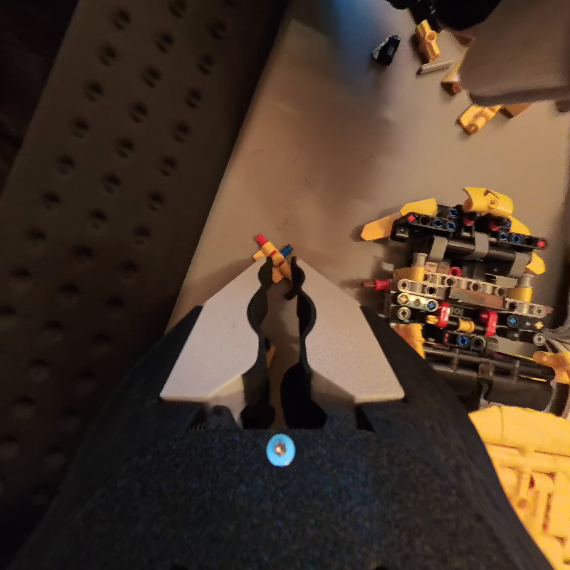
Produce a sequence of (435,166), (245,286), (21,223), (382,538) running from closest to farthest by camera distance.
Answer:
(382,538)
(245,286)
(21,223)
(435,166)

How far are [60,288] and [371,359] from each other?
161mm

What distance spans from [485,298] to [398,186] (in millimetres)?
88

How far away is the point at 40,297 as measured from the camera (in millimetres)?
129

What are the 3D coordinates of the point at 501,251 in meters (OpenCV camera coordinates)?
(0.123, -0.019, 0.135)

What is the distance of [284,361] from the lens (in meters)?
0.16

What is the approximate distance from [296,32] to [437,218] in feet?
0.51

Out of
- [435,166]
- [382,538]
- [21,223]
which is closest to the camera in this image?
[382,538]

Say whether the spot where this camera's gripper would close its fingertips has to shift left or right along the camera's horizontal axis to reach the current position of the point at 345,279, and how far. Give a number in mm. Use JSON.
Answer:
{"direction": "right", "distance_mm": 42}

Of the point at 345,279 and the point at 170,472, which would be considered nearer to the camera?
the point at 170,472

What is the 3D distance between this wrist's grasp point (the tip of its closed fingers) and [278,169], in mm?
63

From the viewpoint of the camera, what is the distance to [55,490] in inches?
5.21

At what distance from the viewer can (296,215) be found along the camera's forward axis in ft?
0.53

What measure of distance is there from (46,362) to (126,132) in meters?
0.13

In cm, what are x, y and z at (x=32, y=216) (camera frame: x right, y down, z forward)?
(-13.5, -3.7, 12.8)

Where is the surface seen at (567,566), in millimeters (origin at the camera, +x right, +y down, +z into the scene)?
(112, 111, 95)

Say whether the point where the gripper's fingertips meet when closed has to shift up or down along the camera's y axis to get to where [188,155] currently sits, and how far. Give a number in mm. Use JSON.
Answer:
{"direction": "up", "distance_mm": 61}

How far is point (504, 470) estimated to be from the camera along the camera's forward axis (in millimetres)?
94

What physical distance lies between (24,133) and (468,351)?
0.30 meters

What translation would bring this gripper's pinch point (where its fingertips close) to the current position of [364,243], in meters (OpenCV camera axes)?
(0.055, -0.013, 0.010)

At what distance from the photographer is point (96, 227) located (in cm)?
13.3

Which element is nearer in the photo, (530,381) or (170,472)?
(170,472)

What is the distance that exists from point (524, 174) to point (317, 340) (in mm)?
202

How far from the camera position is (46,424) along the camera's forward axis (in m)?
0.13

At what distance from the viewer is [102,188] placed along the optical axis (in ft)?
0.43

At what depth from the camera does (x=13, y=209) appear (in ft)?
0.42
